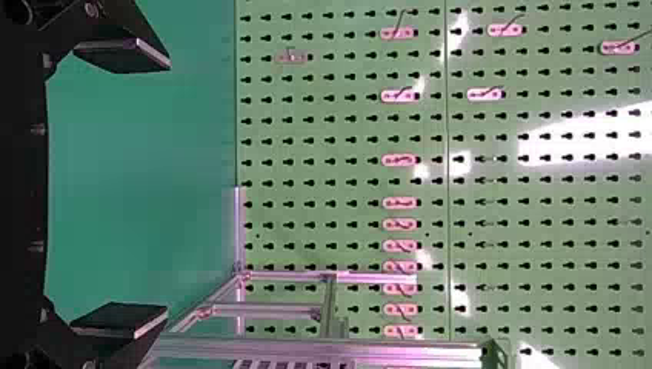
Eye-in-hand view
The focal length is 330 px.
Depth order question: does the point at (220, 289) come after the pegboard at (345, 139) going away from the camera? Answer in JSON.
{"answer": false}
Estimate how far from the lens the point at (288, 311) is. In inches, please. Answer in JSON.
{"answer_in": 21.7}
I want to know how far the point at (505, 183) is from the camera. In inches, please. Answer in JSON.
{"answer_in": 30.4}
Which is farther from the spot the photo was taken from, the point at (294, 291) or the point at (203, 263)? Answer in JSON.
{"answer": "point at (294, 291)"}
